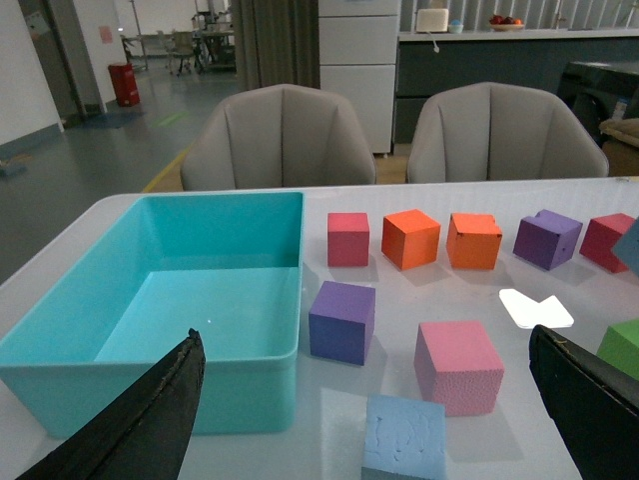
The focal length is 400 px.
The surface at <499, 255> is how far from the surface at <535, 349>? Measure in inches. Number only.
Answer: 21.9
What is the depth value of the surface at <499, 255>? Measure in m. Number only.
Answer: 0.606
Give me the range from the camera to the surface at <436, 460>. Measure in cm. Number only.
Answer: 27.1
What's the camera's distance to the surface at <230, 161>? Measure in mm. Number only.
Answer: 1042
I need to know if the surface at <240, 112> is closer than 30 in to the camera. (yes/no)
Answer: No.
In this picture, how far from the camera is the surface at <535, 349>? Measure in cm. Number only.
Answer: 9.7
